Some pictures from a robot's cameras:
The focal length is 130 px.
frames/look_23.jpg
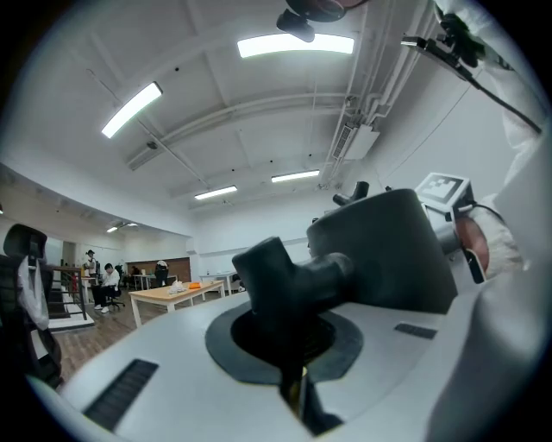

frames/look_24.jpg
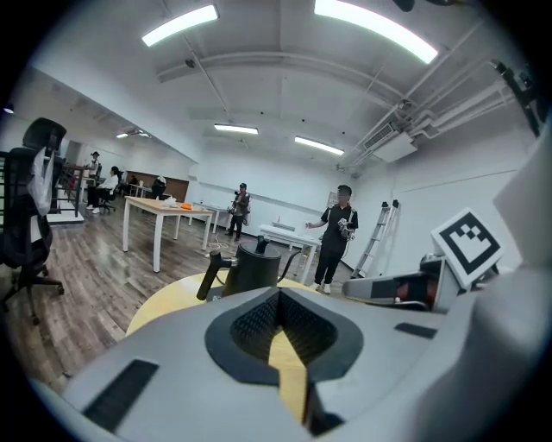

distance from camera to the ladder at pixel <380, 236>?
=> 2.46 m.
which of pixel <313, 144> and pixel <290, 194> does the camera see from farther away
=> Pixel <290, 194>.
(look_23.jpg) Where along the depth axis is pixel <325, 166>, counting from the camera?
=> 3.34 m.
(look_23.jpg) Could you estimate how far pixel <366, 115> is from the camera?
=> 1.71 m.
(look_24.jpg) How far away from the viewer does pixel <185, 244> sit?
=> 2.22 m.
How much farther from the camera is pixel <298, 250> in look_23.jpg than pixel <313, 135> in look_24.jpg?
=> 0.90 m.
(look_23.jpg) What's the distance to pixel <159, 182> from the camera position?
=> 3.05 m.
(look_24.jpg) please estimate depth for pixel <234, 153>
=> 4.31 m.
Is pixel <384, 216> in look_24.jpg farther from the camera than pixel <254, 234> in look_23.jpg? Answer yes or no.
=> No.
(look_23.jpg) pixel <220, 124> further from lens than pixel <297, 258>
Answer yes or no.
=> No.
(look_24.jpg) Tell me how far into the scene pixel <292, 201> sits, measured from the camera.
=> 4.36 m.
